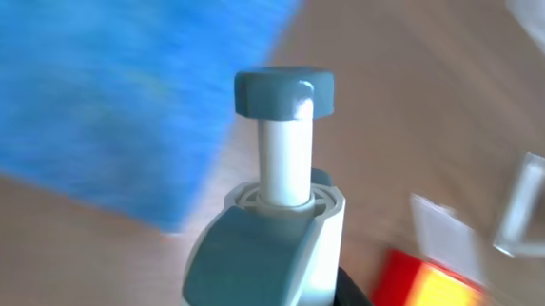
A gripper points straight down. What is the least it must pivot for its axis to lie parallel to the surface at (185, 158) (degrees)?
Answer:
89 deg.
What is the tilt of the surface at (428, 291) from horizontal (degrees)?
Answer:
1 deg.
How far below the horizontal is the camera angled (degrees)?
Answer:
67 deg.
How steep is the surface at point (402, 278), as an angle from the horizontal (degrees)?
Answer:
88 deg.
